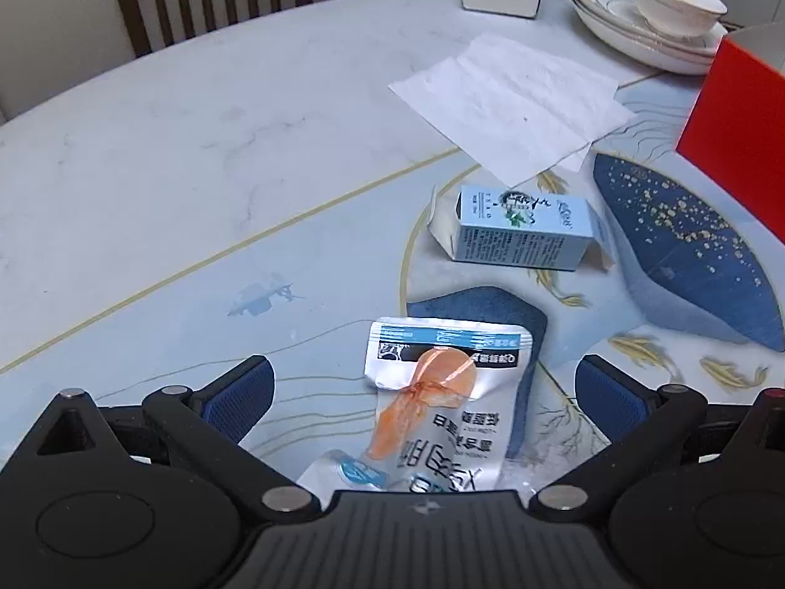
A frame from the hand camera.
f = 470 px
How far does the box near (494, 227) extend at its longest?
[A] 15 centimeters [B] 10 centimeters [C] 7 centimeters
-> [B]
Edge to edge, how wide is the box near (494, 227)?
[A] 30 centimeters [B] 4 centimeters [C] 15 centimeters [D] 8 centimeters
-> [B]
